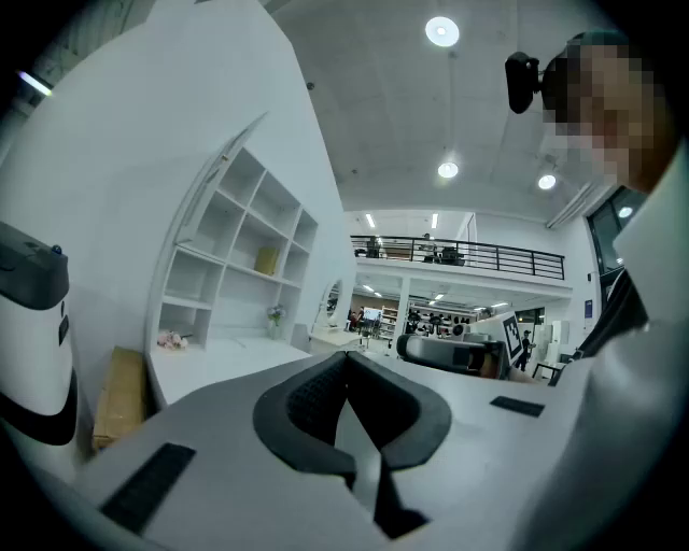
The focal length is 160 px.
Determine whether the point at <465, 209> is positioned farther from the camera than the thin white panel at <215, 178>. Write 1 for yes and 0 for no.
1
Camera distance of the point at <479, 173>?
approximately 3.63 m
